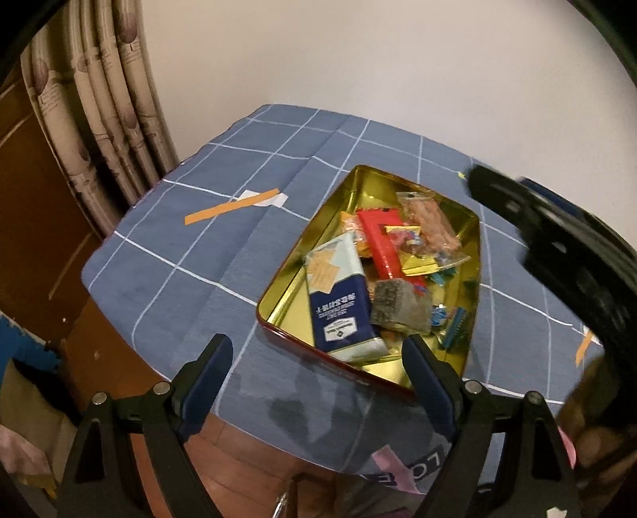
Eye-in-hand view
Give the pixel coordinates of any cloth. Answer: [179, 247]
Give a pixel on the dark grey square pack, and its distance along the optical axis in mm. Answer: [398, 307], 173 millimetres
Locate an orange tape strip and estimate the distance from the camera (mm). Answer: [231, 207], 314 millimetres
